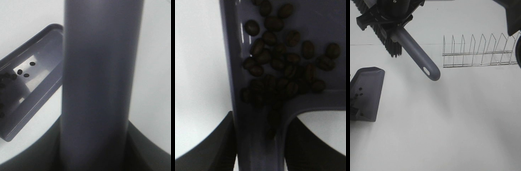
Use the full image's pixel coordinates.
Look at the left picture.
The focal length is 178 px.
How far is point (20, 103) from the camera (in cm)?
32.1
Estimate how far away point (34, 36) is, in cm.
34.4
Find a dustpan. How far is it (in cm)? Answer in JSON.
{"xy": [23, 92], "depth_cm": 32.5}
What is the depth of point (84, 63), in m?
0.070
